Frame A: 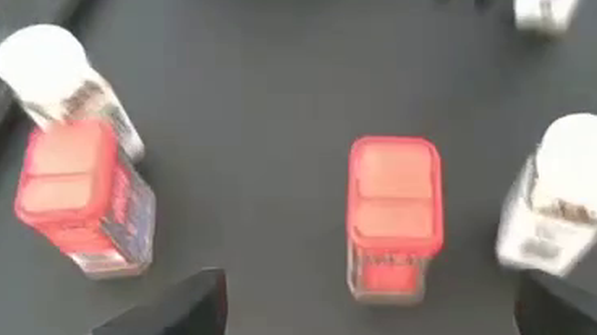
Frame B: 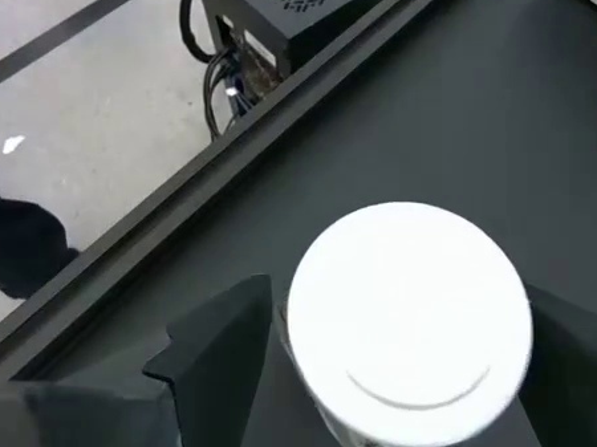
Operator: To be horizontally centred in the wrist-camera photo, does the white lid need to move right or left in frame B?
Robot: left
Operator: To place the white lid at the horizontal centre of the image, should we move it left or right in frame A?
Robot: left
